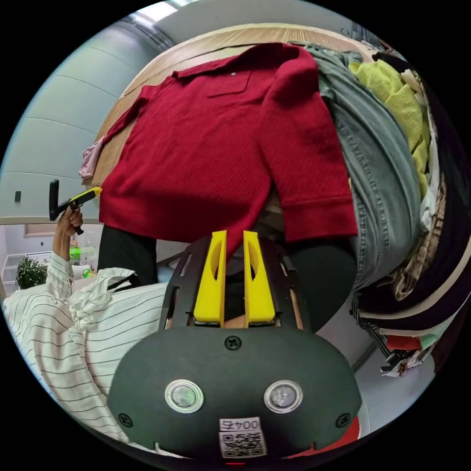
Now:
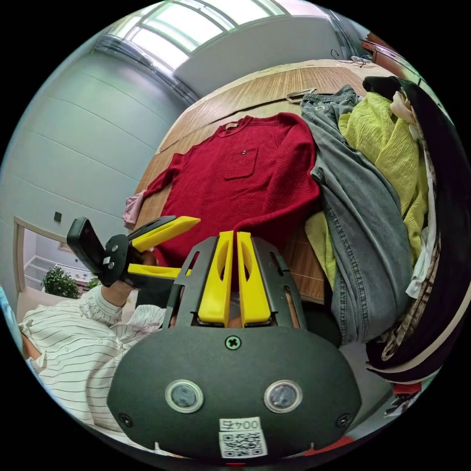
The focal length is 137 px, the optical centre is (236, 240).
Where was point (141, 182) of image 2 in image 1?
[100, 130]
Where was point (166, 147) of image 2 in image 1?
[133, 89]
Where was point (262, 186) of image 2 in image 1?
[256, 100]
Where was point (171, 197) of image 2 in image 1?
[136, 129]
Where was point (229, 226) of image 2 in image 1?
[214, 140]
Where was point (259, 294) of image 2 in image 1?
moved
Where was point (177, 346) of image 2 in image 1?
on the gripper
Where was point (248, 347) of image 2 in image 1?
on the gripper
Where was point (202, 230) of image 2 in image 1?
[175, 151]
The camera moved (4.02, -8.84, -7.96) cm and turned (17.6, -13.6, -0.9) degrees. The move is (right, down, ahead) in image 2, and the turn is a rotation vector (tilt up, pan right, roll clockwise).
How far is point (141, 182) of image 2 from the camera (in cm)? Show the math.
Same point in image 1: (100, 130)
Lens distortion: too large to triangulate
Depth ~ 107.0 cm
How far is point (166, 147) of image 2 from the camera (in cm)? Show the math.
Same point in image 1: (133, 89)
Lens distortion: too large to triangulate
Depth ~ 97.9 cm
